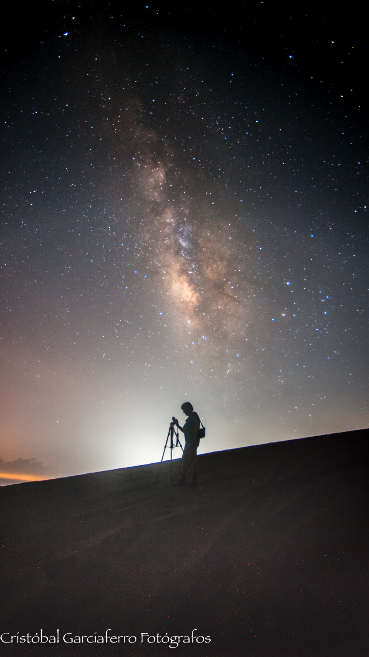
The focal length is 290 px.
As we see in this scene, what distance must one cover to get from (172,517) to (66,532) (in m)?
1.64

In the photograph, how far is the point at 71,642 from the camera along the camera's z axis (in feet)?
7.09

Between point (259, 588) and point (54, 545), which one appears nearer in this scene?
point (259, 588)

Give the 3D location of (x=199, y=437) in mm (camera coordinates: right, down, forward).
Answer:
(333, 2469, 6484)

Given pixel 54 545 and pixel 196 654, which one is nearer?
pixel 196 654

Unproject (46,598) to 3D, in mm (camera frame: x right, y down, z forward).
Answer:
(-1302, 2555, 2701)

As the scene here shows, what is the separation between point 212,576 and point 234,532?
1.01 meters

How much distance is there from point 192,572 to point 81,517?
285 centimetres

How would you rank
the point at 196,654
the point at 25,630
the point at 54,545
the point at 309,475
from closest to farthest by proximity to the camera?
the point at 196,654 < the point at 25,630 < the point at 54,545 < the point at 309,475

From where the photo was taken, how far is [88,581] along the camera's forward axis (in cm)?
294

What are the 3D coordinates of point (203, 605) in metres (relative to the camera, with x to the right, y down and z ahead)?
(0.16, 2.36, 2.43)

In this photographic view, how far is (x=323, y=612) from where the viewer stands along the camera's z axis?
7.17 ft

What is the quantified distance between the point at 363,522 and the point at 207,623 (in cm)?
259

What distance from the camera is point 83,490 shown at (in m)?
7.22

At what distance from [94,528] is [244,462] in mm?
4982

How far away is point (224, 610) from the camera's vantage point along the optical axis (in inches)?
91.9

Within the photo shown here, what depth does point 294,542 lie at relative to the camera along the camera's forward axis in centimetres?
335

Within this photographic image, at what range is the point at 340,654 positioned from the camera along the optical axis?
181 cm

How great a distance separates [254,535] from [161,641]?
188 cm

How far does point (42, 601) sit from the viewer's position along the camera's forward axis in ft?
8.75

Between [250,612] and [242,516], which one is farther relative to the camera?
[242,516]

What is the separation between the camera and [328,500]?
14.9ft

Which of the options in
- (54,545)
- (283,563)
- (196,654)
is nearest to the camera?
(196,654)
